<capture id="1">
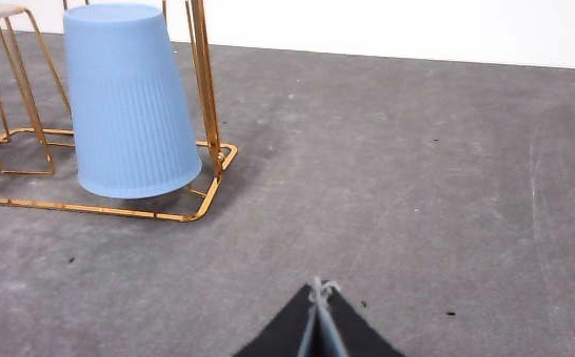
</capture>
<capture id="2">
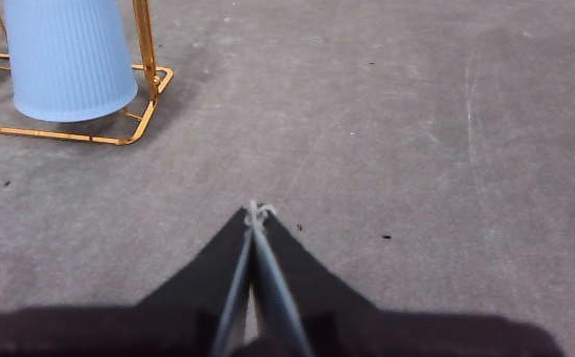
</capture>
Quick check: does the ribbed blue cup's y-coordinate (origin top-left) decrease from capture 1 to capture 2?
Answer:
yes
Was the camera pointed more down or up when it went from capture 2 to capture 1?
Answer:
up
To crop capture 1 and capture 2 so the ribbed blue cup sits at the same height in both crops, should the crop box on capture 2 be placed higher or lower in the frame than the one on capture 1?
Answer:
higher
